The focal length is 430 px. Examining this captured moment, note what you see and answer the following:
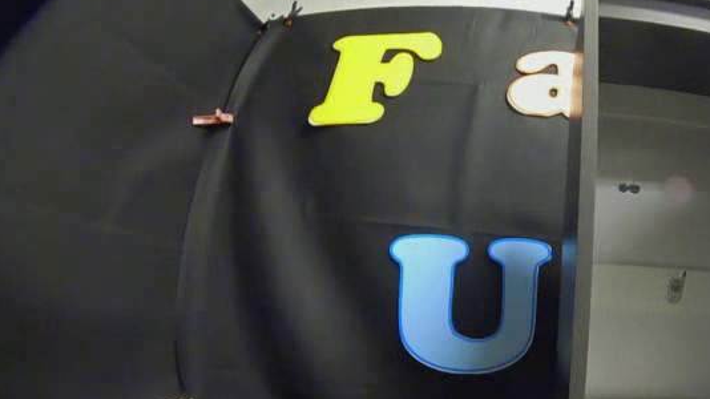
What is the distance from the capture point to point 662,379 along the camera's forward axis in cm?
46.7

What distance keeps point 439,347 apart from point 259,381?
1.413ft

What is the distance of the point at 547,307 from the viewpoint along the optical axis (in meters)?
0.719

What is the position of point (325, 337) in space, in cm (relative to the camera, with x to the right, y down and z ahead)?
(-7.5, 31.6, 86.3)

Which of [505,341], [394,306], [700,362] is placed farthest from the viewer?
[394,306]

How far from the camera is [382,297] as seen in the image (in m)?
0.846

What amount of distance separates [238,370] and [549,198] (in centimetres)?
80.1

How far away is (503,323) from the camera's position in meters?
0.741

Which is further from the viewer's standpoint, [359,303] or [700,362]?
[359,303]

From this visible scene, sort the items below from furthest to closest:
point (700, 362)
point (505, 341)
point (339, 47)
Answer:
1. point (339, 47)
2. point (505, 341)
3. point (700, 362)

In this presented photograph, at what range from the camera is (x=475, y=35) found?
100.6 cm

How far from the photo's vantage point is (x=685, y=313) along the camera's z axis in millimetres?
486

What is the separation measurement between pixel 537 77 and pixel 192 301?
0.965 metres

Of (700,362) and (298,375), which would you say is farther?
(298,375)

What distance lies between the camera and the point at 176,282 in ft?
3.019

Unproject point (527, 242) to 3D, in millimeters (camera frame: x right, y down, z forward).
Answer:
(334, 92, 775)

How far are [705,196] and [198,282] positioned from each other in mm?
1052

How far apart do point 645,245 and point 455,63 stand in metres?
0.670

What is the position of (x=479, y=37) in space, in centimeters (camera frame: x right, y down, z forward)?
(25.9, -47.9, 99.9)

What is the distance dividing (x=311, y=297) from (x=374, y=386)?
0.250 meters

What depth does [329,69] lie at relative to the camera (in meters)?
1.085

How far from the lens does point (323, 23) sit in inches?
45.86

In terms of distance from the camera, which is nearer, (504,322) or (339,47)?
(504,322)
